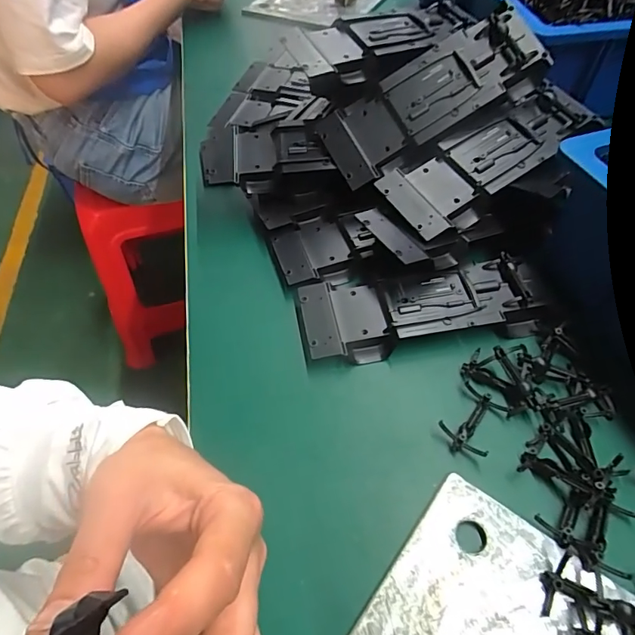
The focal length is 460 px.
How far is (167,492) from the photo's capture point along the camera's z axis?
20.1 centimetres

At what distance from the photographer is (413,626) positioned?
9.58 inches

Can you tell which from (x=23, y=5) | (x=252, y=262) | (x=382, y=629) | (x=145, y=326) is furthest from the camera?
(x=145, y=326)

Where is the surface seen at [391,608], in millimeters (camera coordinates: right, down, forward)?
(41, 159, 248)

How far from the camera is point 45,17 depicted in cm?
56.7

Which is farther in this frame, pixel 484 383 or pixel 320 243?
pixel 320 243

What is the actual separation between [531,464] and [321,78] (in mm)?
347

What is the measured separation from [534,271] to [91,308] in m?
1.36

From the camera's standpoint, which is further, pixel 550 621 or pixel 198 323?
pixel 198 323

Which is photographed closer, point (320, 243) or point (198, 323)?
point (320, 243)

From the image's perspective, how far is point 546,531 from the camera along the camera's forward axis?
271 millimetres

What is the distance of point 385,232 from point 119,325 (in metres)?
0.92

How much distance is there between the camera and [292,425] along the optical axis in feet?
1.08

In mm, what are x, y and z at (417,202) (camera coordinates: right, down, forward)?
(84, -97, 382)

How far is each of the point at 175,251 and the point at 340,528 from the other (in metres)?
1.39

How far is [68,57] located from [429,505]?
678mm

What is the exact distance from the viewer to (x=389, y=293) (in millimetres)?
371

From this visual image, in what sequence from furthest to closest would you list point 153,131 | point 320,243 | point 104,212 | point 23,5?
point 104,212
point 153,131
point 23,5
point 320,243

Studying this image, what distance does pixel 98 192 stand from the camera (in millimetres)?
912

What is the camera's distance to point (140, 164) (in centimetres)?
80.7

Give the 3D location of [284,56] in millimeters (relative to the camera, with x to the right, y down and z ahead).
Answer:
(-46, -365, 637)

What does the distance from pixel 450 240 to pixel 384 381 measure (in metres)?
0.13

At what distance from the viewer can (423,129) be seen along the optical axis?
0.40 m
